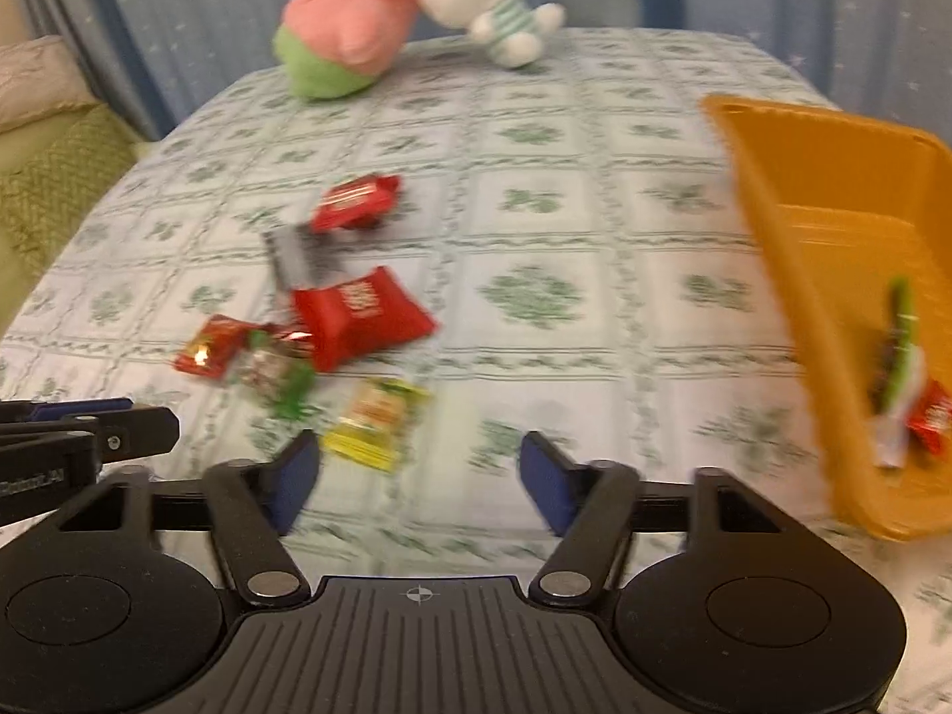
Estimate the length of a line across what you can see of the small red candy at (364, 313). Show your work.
True size ≈ 3.5 cm
Edges: (353, 280), (377, 350)
Apparent size = √((377 − 353)² + (350 − 280)²) = 74 px
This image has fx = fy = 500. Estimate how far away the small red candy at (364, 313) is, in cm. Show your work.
Depth = focal length × true size ÷ apparent size = 500 × 3.5 ÷ 74 = 23.6 cm
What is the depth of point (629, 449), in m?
0.18
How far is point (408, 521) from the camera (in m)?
0.18
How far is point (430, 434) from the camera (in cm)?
20.8
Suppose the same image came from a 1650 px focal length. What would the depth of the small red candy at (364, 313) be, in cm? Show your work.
Depth = focal length × true size ÷ apparent size = 1650 × 3.5 ÷ 74 = 78.0 cm
